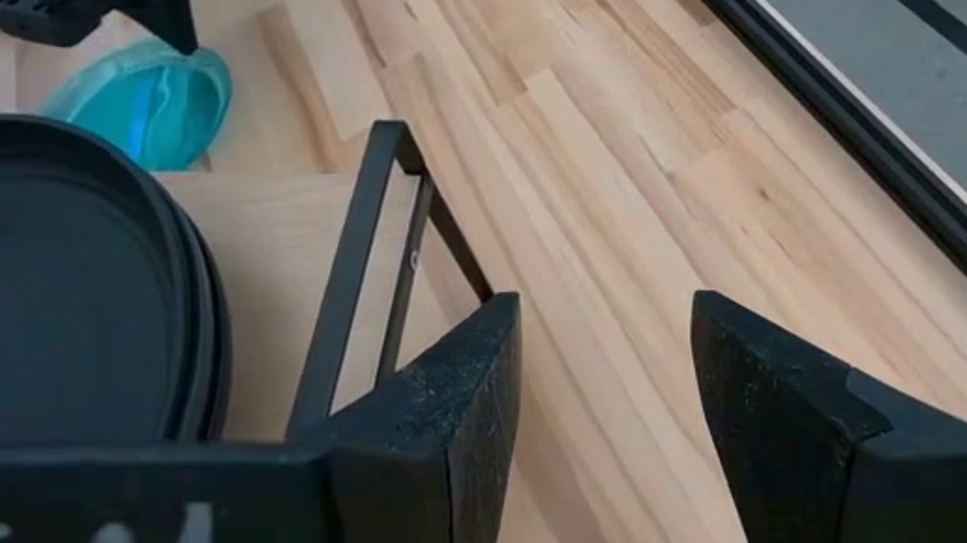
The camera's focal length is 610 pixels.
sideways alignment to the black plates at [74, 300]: left 17 cm
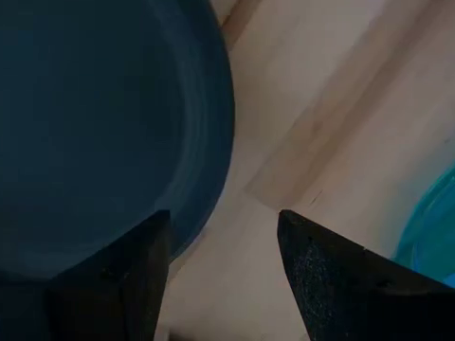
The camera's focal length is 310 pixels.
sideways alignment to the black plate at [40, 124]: left 9 cm
